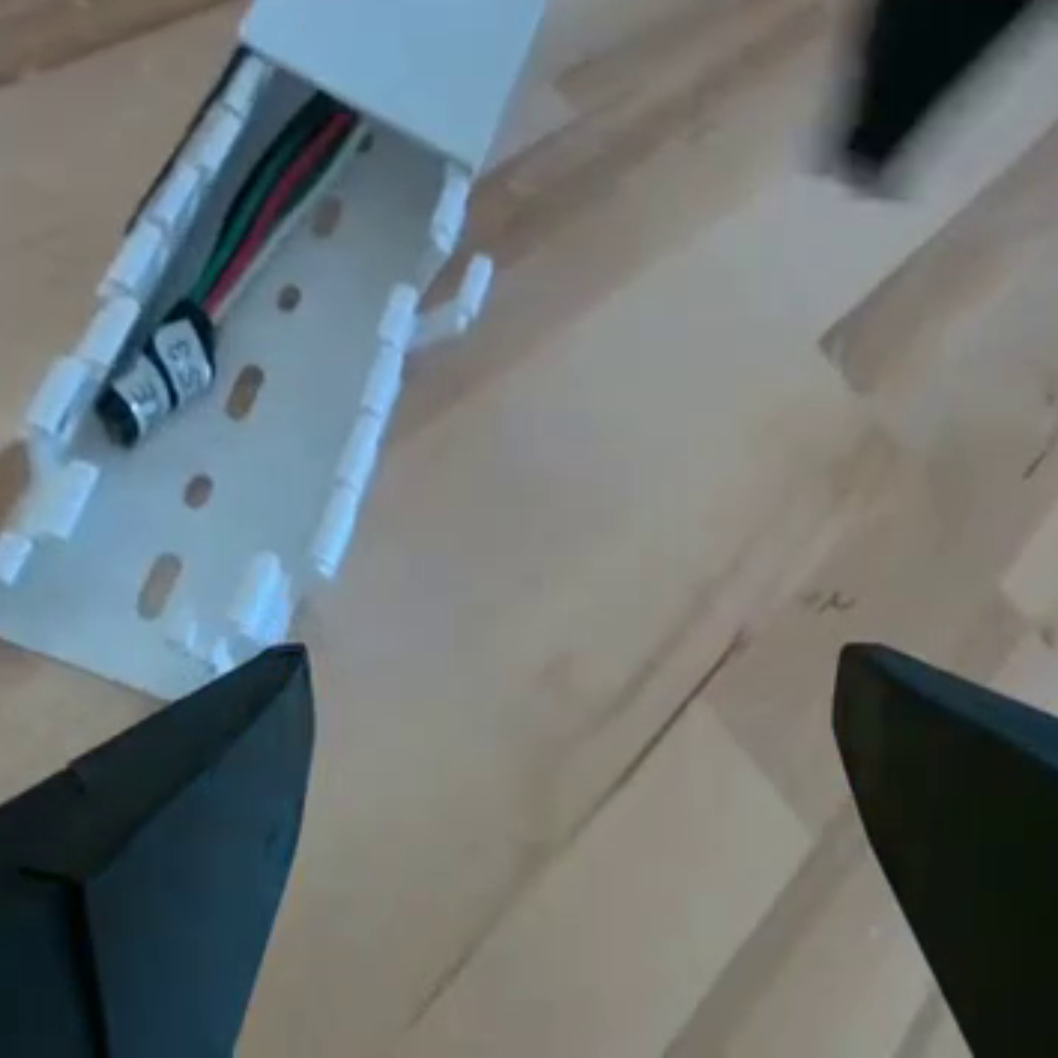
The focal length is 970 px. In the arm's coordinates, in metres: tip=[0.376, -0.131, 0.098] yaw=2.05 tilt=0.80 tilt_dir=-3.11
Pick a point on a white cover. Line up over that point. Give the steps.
White cover: pixel (401, 52)
Going straight down, the gripper lands at: (360, 781)
Error right in the picture: about -0.015 m, ignoring height (the point only appears right of the landing spot because of the viewpoint)
Error up in the picture: about 0.126 m
Picture right, in the arm's axes = (cos(yaw), sin(yaw)) = (cos(2.05), sin(2.05)) = (-0.461, 0.887)
Picture up, in the arm's axes = (-sin(yaw), cos(yaw)) = (-0.887, -0.461)
Move = error right * picture right + error up * picture up = -0.015 * (-0.461, 0.887) + 0.126 * (-0.887, -0.461) = (-0.105, -0.071) m
Target = tip + move = (0.376, -0.131) + (-0.105, -0.071) = (0.271, -0.202) m
Distance to move = sqrt((-0.105)^2 + (-0.071)^2) = 0.127 m
Already lined up (within 0.02 m)? 0.127 >= 0.02, so no
